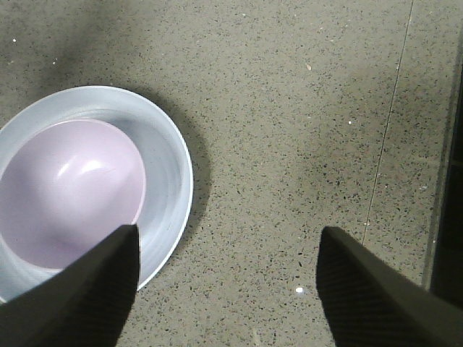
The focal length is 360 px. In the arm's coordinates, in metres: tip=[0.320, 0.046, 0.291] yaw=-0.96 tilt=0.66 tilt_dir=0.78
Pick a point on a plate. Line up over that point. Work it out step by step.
Plate: pixel (160, 142)
Spot straight below the gripper: (256, 260)
Error right in the image ~ -0.097 m
Error up in the image ~ 0.117 m
Image right, in the arm's axes = (cos(yaw), sin(yaw)) = (cos(-0.96), sin(-0.96)) = (0.574, -0.819)
Image up, in the arm's axes = (-sin(yaw), cos(yaw)) = (0.819, 0.574)
Move = error right * image right + error up * image up = -0.097 * (0.574, -0.819) + 0.117 * (0.819, 0.574) = (0.040, 0.147) m
New position = tip + move = (0.320, 0.046) + (0.040, 0.147) = (0.360, 0.193) m
Distance to move = sqrt(0.040**2 + 0.147**2) = 0.152 m
Lined up before moving (within 0.02 m)? 0.152 >= 0.02, so no
